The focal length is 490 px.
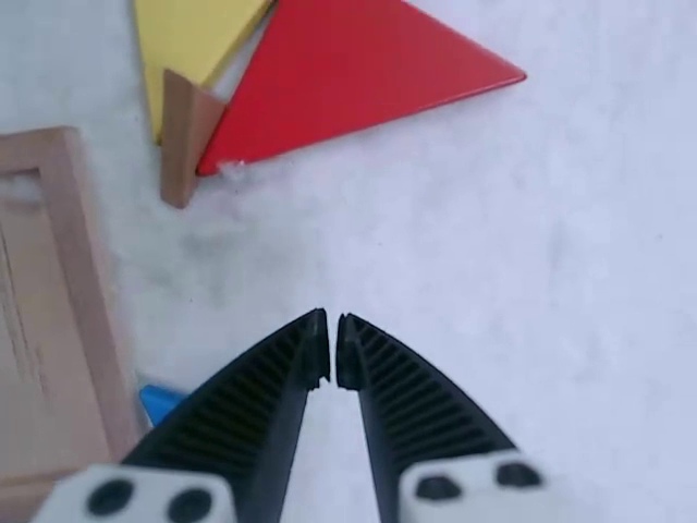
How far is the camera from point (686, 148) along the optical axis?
0.150 metres

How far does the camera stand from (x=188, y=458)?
0.083 meters

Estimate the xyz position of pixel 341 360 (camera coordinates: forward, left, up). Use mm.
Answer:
(120, 0, -26)

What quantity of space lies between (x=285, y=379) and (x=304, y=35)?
9.3cm

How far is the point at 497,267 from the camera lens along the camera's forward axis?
156mm

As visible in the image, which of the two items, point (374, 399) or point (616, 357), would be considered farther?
point (616, 357)

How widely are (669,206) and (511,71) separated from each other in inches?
2.62

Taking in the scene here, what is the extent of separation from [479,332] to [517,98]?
73mm

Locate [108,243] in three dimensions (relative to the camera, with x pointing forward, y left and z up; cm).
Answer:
(15.7, 7.4, 0.3)

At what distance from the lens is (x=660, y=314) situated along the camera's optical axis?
0.158m

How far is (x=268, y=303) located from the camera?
0.159m

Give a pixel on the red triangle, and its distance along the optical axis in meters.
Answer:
[349, 76], 0.139 meters

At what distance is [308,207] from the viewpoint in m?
0.154

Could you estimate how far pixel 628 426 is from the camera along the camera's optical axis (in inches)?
6.48

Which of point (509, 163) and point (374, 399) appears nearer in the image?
point (374, 399)

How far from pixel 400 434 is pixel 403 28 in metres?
0.105

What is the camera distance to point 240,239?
0.510ft
